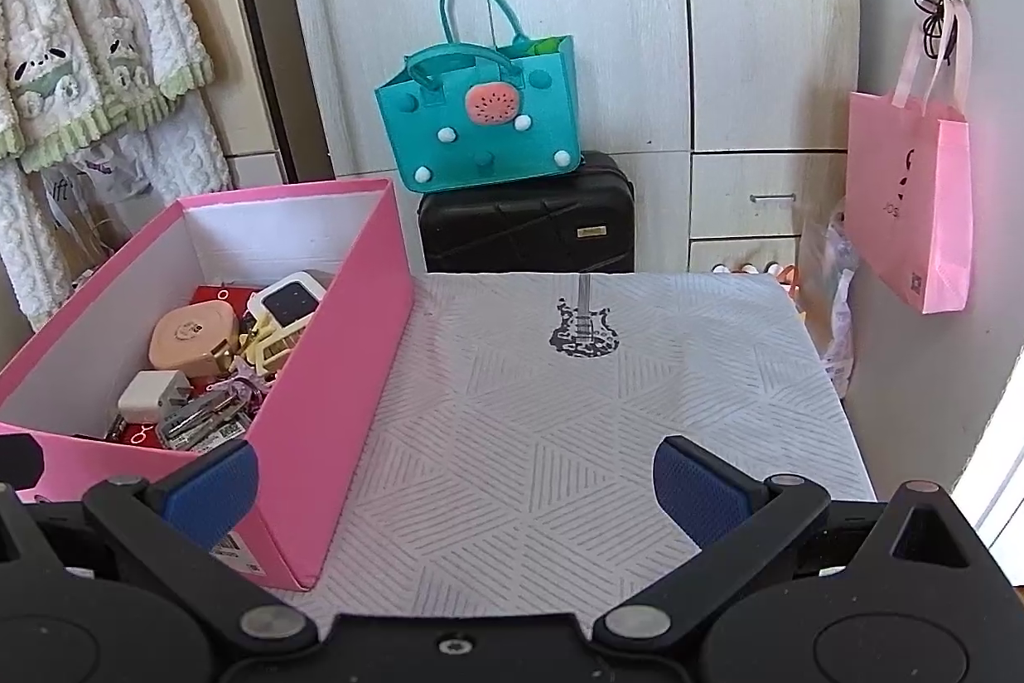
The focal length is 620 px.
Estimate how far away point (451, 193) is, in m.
1.007
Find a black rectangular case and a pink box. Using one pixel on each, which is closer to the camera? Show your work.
Black rectangular case: at (573, 222), depth ≈ 96.2 cm
Pink box: at (57, 390), depth ≈ 35.3 cm
Depths: 35.3 < 96.2
Answer: pink box
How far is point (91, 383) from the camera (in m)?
0.388
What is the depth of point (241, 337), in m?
0.461
